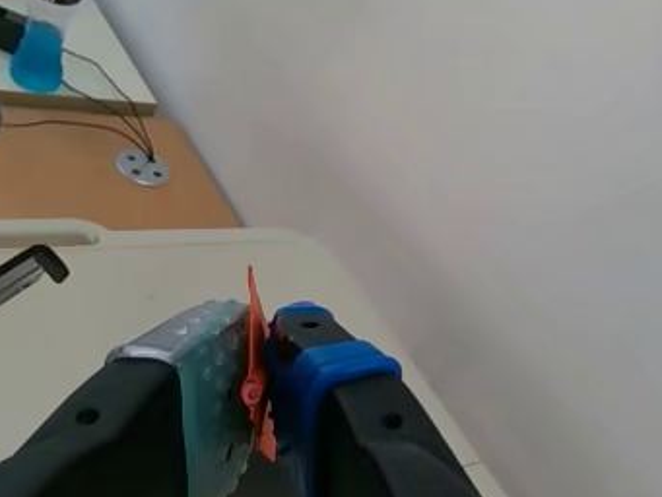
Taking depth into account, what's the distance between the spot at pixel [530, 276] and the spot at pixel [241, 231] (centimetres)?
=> Roughly 27.0cm in a straight line.
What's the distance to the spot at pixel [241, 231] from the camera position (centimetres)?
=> Roughly 66.1cm.
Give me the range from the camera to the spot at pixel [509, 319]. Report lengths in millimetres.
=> About 727mm.
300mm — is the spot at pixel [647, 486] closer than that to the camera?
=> nope
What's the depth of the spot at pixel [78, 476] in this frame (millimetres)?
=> Depth: 78mm.
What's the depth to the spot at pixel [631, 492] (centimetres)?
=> About 63.6cm.
